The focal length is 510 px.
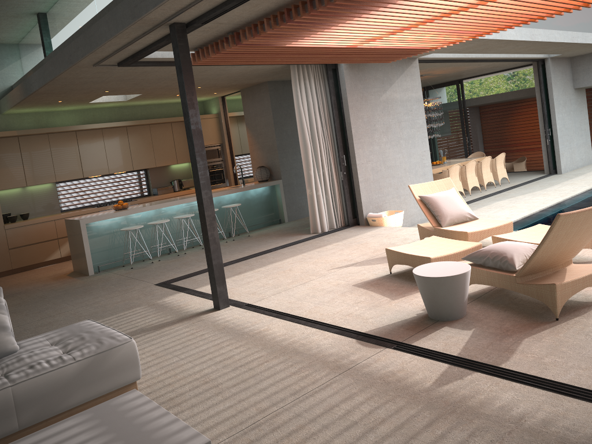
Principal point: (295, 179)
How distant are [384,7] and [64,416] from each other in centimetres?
428

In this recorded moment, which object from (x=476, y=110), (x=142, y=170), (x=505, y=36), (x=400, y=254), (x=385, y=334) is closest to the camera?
(x=385, y=334)

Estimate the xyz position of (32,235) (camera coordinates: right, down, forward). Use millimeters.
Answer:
(-4859, 1031, 9427)

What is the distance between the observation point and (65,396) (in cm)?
326

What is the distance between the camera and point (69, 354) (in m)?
3.44

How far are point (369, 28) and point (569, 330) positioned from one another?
3.70m

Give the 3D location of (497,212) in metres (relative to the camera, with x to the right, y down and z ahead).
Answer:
(3.98, 0.66, 10.10)

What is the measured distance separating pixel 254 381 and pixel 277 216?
723 cm

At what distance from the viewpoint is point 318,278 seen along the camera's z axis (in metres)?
6.02

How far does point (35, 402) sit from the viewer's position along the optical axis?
315 cm

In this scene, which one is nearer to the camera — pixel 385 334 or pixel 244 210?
pixel 385 334

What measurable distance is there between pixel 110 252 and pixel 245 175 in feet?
17.9

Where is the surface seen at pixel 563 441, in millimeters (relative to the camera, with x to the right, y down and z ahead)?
(1272, 1245, 2425)

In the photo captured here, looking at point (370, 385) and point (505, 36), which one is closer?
point (370, 385)

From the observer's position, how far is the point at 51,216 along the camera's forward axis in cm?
968

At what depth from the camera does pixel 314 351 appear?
3896mm

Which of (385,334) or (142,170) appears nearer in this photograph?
(385,334)

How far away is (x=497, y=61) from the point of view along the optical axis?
504 inches

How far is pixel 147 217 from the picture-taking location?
8.90 m

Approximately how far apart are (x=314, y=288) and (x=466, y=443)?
3.17 metres

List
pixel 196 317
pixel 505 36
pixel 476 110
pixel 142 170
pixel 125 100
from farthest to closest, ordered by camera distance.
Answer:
pixel 476 110, pixel 142 170, pixel 125 100, pixel 505 36, pixel 196 317

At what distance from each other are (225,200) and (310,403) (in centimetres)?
704

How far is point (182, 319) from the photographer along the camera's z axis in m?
5.13
